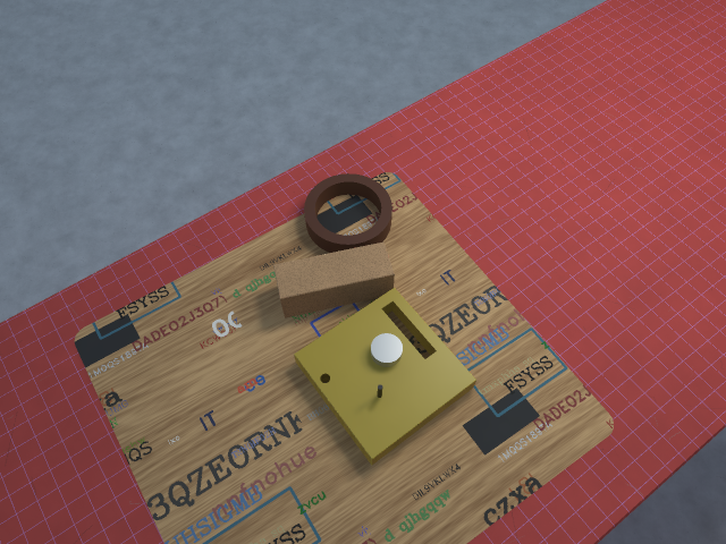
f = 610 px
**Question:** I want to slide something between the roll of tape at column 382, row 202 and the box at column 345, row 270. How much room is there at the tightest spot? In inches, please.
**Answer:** 0.7 inches

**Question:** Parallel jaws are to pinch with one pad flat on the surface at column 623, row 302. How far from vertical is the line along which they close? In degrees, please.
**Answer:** 0 degrees

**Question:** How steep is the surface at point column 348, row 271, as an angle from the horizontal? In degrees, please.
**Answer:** 0 degrees

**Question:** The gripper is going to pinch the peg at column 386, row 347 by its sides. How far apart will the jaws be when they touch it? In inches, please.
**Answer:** 1.2 inches

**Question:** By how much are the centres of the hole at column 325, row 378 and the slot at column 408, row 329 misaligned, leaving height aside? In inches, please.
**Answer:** 3.9 inches

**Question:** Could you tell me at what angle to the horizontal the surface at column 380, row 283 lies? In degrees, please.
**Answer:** 90 degrees

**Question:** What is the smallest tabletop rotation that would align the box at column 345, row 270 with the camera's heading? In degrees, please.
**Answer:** 77 degrees

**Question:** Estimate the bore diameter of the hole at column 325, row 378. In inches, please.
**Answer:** 0.4 inches

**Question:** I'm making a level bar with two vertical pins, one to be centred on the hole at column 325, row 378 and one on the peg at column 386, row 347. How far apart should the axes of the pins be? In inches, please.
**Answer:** 2.6 inches

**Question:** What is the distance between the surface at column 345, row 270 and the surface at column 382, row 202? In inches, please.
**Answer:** 4.4 inches

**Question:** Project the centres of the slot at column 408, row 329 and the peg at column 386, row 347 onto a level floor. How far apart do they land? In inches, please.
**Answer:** 1.3 inches

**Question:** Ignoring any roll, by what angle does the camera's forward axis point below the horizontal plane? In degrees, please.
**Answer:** 59 degrees

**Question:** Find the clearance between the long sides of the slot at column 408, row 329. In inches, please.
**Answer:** 0.6 inches

